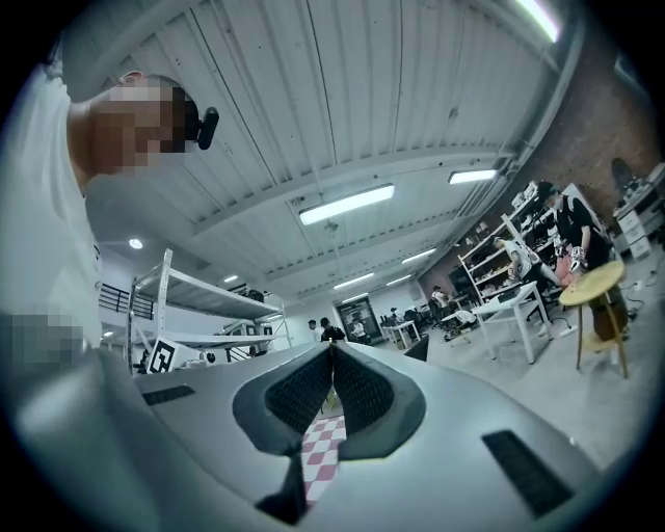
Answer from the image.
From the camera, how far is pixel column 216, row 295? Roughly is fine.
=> Depth: 49in.
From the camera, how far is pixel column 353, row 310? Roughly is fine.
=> Depth: 198in.
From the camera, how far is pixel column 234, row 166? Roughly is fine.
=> Depth: 50in.
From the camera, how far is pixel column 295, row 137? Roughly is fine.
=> Depth: 49in.
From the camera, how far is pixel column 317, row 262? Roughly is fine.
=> Depth: 133in.
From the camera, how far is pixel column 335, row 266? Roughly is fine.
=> Depth: 157in.
